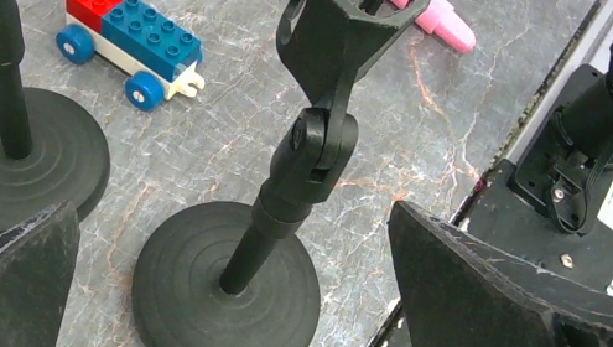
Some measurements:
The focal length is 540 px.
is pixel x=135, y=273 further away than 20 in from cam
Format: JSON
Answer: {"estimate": false}
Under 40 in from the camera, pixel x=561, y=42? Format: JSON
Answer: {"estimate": true}
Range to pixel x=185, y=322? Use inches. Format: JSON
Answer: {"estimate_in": 11.6}
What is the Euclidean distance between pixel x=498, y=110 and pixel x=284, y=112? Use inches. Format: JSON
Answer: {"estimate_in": 8.0}
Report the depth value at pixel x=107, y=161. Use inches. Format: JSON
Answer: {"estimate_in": 13.2}
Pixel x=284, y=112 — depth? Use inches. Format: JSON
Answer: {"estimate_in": 16.4}
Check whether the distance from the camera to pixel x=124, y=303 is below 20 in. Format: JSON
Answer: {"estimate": true}
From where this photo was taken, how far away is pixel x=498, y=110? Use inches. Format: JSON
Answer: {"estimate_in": 19.6}
